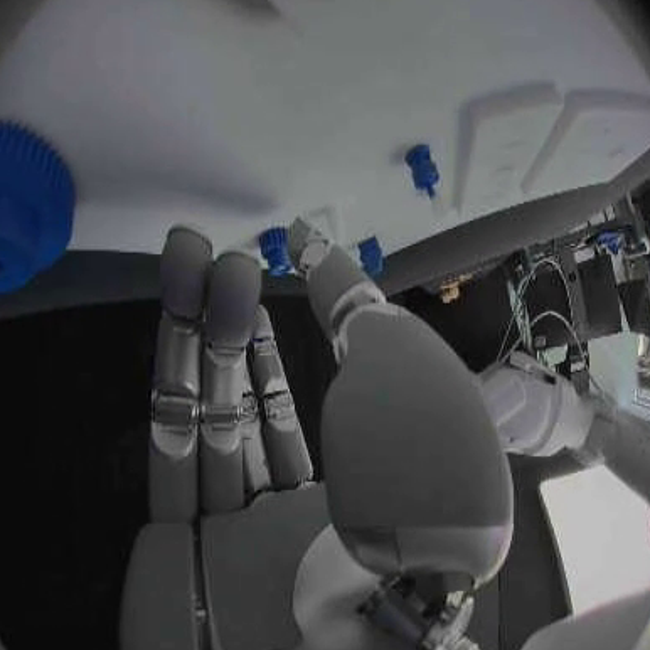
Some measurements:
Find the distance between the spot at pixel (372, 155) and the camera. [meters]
Roughly 0.101 m.

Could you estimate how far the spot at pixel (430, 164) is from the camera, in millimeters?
Roughly 99 mm.

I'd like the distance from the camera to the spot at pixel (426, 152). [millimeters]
Roughly 99 mm.

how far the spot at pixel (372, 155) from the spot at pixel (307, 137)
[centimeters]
Roughly 3.7 cm.

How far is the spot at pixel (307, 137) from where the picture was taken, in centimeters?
Roughly 8.1 cm.

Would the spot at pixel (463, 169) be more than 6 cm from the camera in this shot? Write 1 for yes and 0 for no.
1

